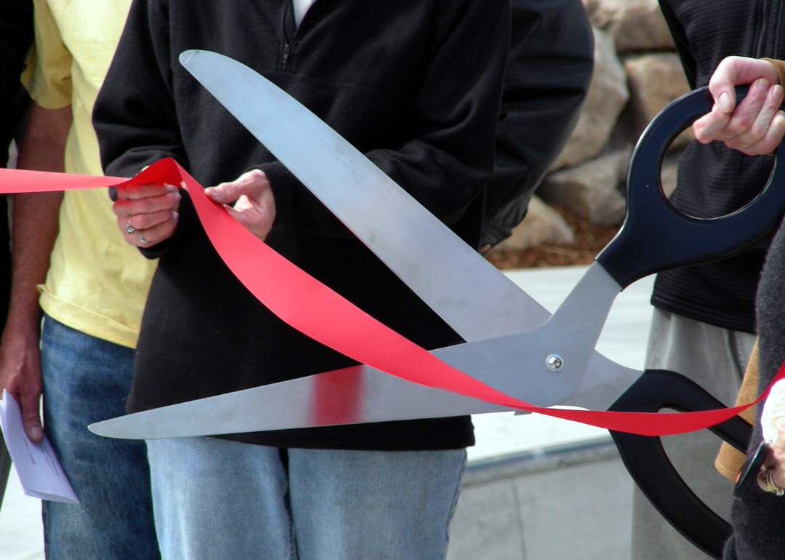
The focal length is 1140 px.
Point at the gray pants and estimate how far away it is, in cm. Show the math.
Pixel: (700, 447)
Opposite edges: (669, 558), (705, 324)
Size in pixels = sqrt((705 - 669)**2 + (558 - 324)**2) = 237 px
Actual size ~ 32.7 cm
Depth = focal length * actual size / size in pixels = 1140 * 32.7 / 237 = 157.3 cm
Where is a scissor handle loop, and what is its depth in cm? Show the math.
Pixel: (658, 462)
Opposite edges: (653, 370), (712, 557)
Size in pixels = sqrt((712 - 653)**2 + (557 - 370)**2) = 196 px
Actual size ~ 19.3 cm
Depth = focal length * actual size / size in pixels = 1140 * 19.3 / 196 = 112.3 cm
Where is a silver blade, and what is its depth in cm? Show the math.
Pixel: (412, 263)
Opposite edges: (180, 59), (605, 409)
Size in pixels = sqrt((605 - 180)**2 + (409 - 59)**2) = 551 px
Actual size ~ 55.8 cm
Depth = focal length * actual size / size in pixels = 1140 * 55.8 / 551 = 115.4 cm
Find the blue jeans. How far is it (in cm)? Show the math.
Pixel: (92, 455)
Opposite edges: (71, 328), (111, 559)
Size in pixels = sqrt((111 - 71)**2 + (559 - 328)**2) = 234 px
Actual size ~ 31.2 cm
Depth = focal length * actual size / size in pixels = 1140 * 31.2 / 234 = 152.0 cm
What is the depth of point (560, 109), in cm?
174.1
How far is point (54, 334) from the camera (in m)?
1.523
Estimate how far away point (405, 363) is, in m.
1.089
